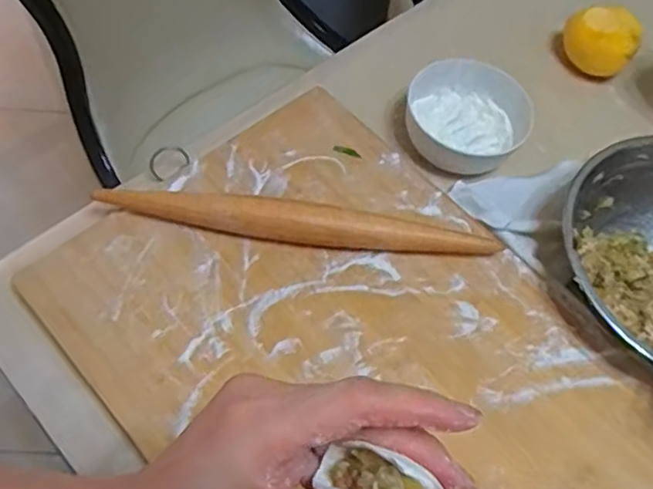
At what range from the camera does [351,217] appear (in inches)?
18.78

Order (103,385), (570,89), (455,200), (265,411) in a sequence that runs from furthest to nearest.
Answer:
(570,89) > (455,200) > (103,385) > (265,411)

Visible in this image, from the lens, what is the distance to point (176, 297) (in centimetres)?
46.6

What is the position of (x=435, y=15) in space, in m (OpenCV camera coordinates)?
(0.118, -0.248, 0.673)

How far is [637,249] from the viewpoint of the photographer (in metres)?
0.512

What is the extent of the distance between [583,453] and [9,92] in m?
1.527

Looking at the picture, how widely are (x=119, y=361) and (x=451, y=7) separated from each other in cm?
50.1

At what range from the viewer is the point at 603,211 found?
0.533m

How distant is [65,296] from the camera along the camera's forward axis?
0.456 metres

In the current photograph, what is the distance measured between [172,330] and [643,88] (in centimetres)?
52.6

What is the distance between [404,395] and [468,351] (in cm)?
25.7

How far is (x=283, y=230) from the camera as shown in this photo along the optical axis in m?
0.484

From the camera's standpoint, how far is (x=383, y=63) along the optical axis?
65.3 centimetres

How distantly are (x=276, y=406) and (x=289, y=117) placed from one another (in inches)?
14.86

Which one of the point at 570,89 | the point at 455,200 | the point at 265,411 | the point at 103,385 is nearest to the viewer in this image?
the point at 265,411

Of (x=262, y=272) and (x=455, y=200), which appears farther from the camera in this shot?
(x=455, y=200)

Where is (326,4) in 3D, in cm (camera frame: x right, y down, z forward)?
(-0.1, -51.5, 132.9)

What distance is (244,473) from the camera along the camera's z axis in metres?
0.214

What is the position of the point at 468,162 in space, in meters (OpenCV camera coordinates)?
(0.123, -0.072, 0.541)

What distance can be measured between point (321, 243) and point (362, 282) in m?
0.045

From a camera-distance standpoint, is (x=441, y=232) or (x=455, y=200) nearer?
(x=441, y=232)

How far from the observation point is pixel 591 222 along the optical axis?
533mm

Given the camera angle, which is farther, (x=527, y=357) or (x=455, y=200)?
(x=455, y=200)
